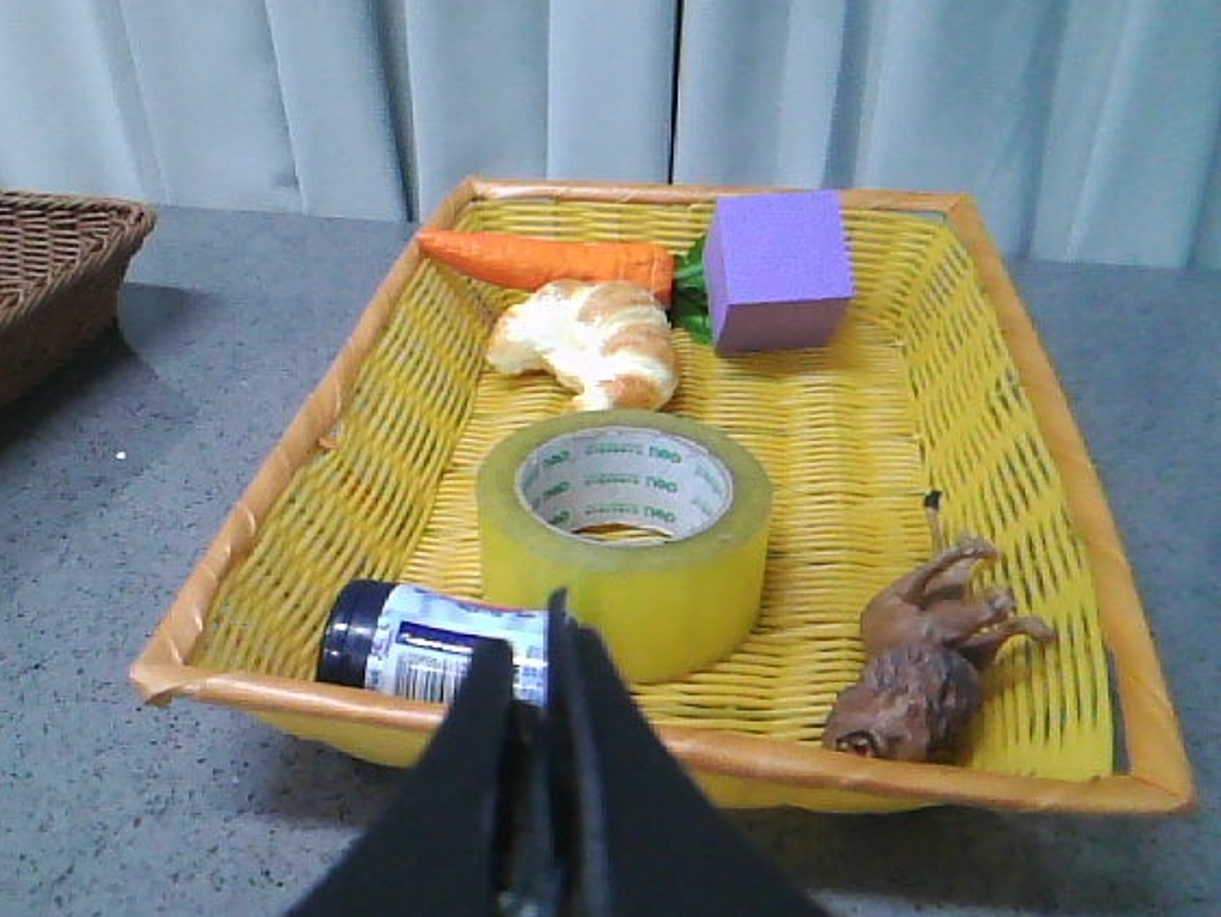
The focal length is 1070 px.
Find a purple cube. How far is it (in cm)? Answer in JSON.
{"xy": [781, 266], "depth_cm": 51.7}
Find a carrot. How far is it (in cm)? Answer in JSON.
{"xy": [544, 257], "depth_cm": 55.3}
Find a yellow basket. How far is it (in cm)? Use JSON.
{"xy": [1080, 581], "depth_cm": 34.3}
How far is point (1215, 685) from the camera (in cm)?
38.2
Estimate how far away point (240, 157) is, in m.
0.808
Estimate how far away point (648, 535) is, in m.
0.452
